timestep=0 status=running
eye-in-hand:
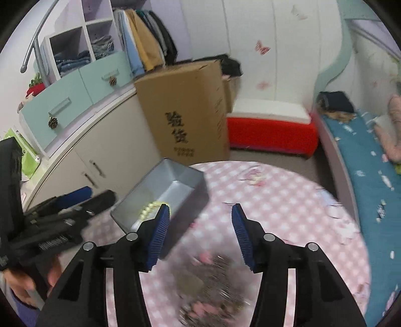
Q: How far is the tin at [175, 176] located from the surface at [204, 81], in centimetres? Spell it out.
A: Fifty-four centimetres
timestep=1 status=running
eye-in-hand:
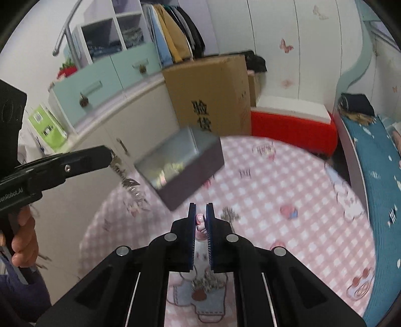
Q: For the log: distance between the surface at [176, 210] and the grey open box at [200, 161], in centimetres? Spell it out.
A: Nine centimetres
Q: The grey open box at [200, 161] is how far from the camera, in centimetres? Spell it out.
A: Twenty-five centimetres
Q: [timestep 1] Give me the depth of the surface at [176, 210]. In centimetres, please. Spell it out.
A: Twenty-six centimetres
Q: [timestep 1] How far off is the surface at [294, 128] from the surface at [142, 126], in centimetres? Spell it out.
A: One hundred nine centimetres
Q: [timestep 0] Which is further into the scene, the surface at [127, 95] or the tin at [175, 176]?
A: The surface at [127, 95]
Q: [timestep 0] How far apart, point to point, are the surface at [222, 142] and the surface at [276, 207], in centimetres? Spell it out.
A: Eighty-two centimetres
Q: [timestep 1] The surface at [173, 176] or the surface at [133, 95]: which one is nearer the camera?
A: The surface at [173, 176]
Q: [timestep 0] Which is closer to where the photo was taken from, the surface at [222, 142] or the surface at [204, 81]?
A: The surface at [204, 81]
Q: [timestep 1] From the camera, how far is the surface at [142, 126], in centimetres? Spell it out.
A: Eighty-three centimetres
